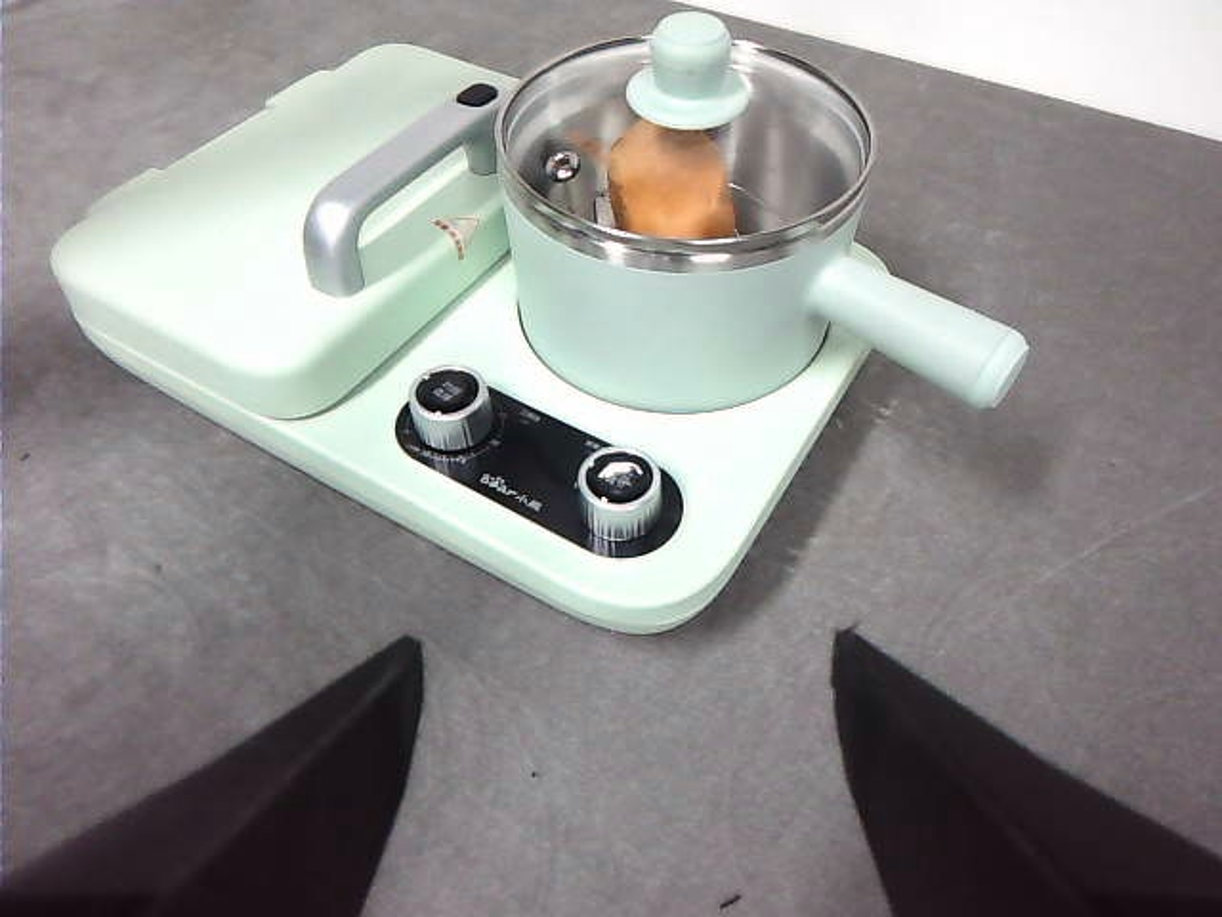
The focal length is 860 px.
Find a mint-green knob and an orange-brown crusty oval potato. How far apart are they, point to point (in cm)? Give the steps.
Mint-green knob: at (690, 90), depth: about 33.4 cm
Orange-brown crusty oval potato: at (669, 176), depth: about 35.2 cm
Difference in the image plane: about 2.8 cm
Depth difference = 35.2 - 33.4 = 1.8 cm
Distance = sqrt(difference in the image plane^2 + depth difference^2) = sqrt(2.8^2 + 1.8^2) = 3.3 cm
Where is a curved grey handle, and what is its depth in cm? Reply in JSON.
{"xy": [337, 214], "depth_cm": 36.1}
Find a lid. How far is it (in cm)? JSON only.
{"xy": [799, 142], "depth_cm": 37.9}
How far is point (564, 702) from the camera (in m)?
0.354
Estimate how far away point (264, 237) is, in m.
0.403
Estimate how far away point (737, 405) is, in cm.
38.4
